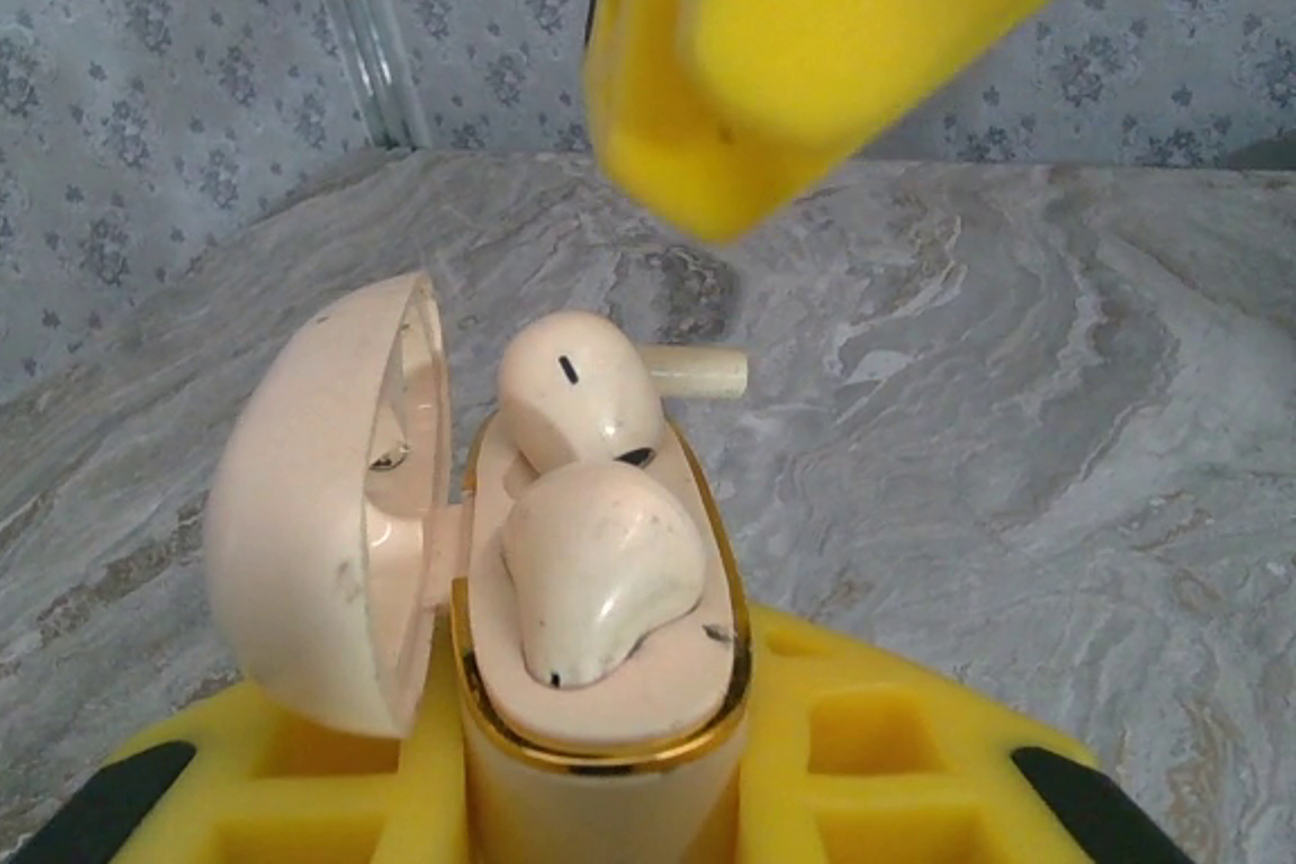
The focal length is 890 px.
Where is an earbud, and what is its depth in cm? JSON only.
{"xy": [604, 550], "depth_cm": 6.1}
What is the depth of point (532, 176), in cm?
68.7
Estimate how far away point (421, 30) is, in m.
0.808
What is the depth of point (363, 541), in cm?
5.8
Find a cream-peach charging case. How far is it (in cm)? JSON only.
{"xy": [338, 547], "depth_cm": 5.7}
